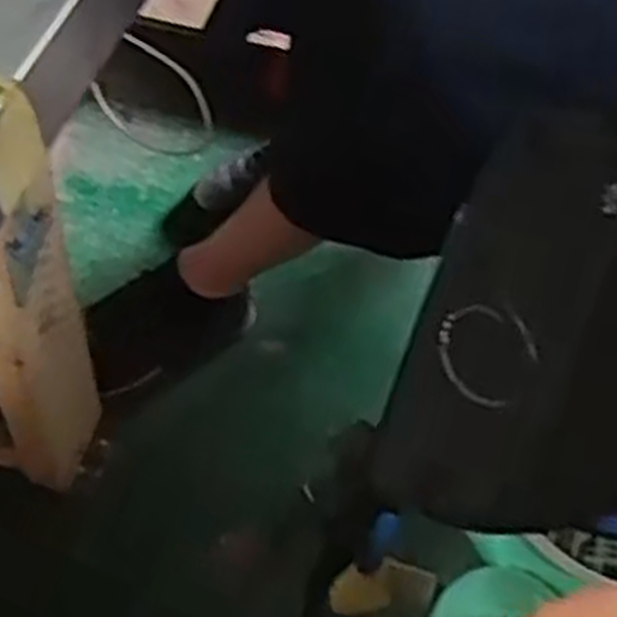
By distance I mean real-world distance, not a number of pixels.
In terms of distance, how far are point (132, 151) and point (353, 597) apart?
74.7 centimetres

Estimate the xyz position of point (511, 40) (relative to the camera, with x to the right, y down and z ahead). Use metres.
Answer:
(0.172, -0.228, 0.892)

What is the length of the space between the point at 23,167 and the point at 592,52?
23.01 inches

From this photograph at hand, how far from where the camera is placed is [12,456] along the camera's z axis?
40.83 inches

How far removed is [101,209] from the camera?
1320 millimetres

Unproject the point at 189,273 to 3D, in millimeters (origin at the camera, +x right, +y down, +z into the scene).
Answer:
(-124, -37, 1092)

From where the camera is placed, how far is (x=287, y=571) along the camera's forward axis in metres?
1.070

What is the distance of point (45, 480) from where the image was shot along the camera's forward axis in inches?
41.67

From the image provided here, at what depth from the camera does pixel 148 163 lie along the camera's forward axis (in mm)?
1359

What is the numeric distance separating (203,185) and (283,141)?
0.541ft

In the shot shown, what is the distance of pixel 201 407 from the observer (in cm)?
114.9

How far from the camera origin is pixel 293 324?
4.022 feet

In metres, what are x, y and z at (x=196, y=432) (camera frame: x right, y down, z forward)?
(-0.120, 0.131, 1.136)

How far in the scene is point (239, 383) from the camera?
3.861ft

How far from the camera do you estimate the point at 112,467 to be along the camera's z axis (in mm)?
1101
